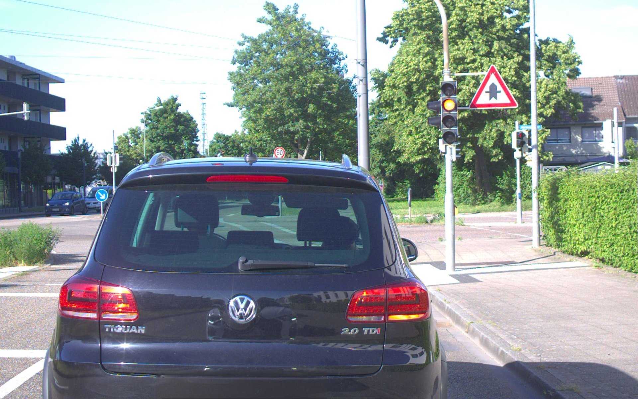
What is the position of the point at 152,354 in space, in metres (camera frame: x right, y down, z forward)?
(-0.68, 0.65, 4.69)

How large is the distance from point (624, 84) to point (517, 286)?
205ft

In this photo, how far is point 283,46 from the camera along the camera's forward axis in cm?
6964

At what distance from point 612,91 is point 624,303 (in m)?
64.1

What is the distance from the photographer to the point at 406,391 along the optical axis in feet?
15.4

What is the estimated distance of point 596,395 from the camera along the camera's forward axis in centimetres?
786

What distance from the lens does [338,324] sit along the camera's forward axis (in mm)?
4690

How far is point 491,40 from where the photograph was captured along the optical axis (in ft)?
162

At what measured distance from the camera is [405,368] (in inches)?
188

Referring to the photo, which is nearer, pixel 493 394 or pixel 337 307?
pixel 337 307

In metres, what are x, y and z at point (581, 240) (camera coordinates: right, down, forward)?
(4.87, 0.83, 20.93)

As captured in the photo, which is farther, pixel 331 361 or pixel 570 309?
pixel 570 309

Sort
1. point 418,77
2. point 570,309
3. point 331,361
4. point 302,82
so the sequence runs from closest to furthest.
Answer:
point 331,361, point 570,309, point 418,77, point 302,82

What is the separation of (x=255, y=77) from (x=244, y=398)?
64162mm

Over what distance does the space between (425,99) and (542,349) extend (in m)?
39.7

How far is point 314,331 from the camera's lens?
182 inches

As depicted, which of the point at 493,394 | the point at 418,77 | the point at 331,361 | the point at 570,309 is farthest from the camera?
the point at 418,77

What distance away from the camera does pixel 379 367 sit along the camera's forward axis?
482cm

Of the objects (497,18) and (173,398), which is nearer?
(173,398)

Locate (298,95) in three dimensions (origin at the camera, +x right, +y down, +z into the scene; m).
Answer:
(-1.08, -5.79, 66.81)

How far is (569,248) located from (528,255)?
0.85 m

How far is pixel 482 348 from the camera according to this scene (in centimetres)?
1115

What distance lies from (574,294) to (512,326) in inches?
125
